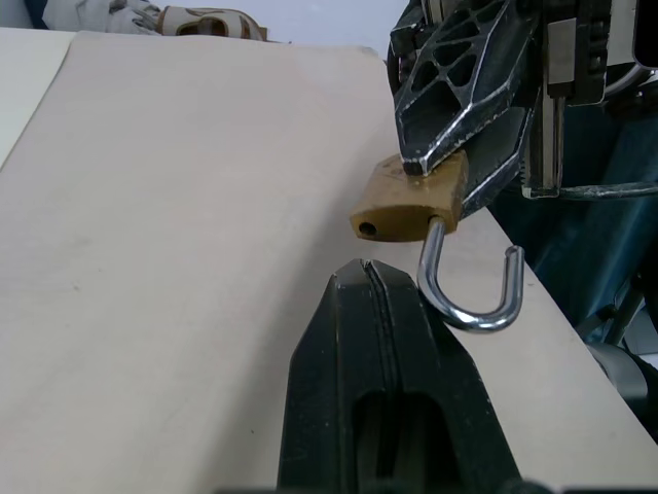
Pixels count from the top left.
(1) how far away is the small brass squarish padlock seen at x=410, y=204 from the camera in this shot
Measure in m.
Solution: ~0.082 meters
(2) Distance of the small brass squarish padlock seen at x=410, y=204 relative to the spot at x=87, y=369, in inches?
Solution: ~7.4 inches
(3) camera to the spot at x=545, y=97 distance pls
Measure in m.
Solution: ~0.124 meters
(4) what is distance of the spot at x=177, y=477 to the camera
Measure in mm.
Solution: ~166 millimeters
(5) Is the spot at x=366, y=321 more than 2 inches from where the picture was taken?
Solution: yes
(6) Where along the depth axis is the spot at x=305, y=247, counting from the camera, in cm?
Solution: ~27.6 centimeters
